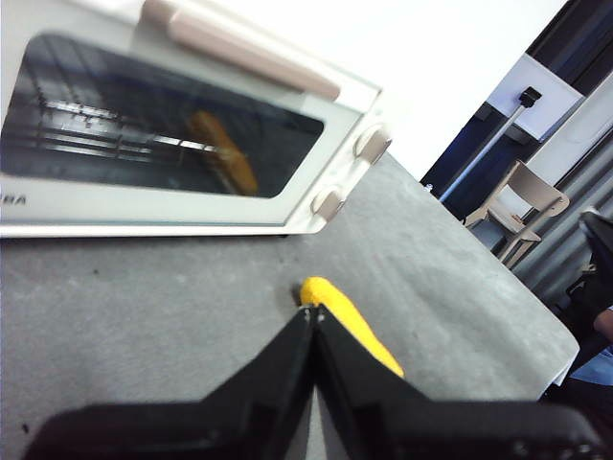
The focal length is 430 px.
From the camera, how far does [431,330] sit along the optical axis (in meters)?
0.538

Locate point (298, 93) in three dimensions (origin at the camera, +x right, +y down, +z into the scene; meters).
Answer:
(-0.011, -0.099, 0.314)

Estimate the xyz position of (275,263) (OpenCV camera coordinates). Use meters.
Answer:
(-0.040, 0.034, 0.454)

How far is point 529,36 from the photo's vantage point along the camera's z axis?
4.616ft

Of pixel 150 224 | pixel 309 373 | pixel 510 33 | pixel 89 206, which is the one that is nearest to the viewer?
pixel 309 373

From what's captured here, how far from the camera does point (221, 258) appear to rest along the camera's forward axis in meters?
0.411

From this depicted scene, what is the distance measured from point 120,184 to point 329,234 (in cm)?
32.5

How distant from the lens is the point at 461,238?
0.911m

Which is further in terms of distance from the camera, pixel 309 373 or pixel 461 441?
pixel 309 373

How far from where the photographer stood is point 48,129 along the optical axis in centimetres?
23.6

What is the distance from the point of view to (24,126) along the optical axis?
227 mm

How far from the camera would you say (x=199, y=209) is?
0.354 metres

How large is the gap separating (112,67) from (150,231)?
0.139 meters

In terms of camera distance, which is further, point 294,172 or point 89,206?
point 294,172

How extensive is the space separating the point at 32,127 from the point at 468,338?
0.537 meters

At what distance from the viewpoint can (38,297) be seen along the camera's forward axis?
0.906 ft

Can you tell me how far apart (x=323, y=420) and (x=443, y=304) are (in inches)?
21.00
